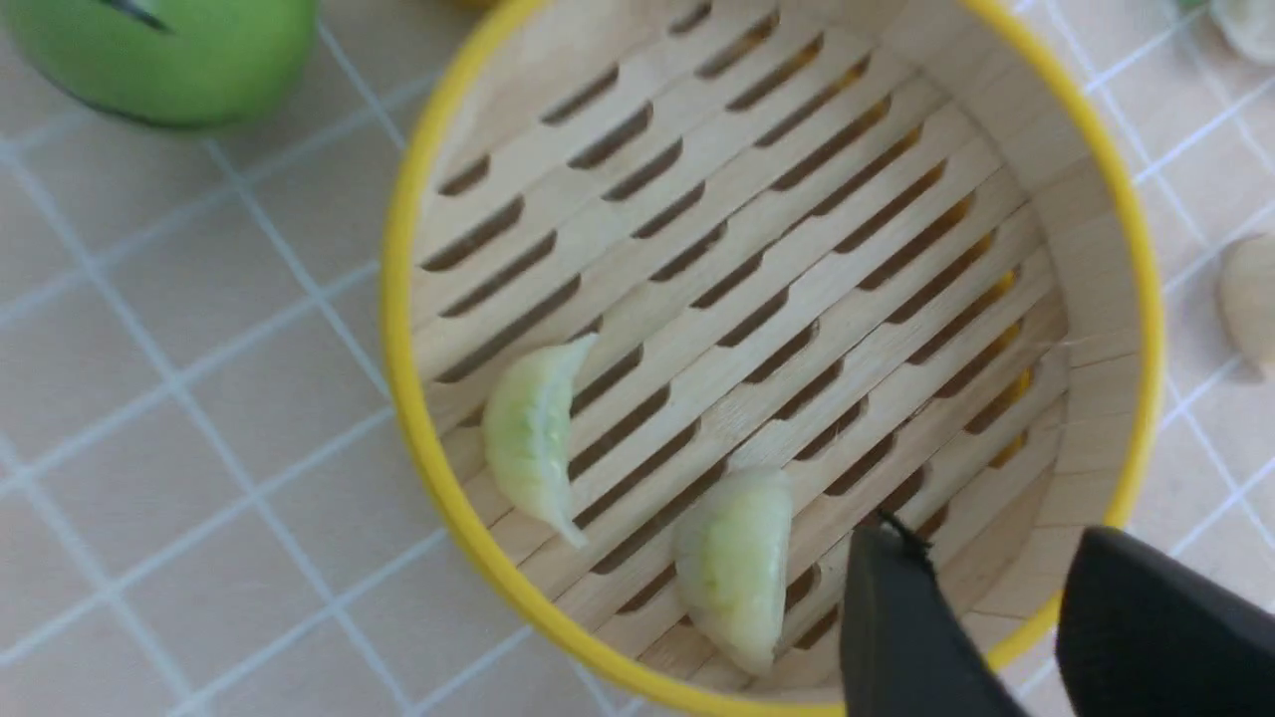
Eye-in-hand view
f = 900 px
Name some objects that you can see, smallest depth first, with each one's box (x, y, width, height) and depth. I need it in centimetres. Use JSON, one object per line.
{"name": "green round object", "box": [0, 0, 317, 130], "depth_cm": 21.0}
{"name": "pale green dumpling", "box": [482, 334, 116, 214], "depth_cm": 22.7}
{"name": "pale green dumpling", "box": [675, 468, 119, 208], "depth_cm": 23.4}
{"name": "yellow-rimmed round basket", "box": [383, 0, 780, 716], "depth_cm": 27.1}

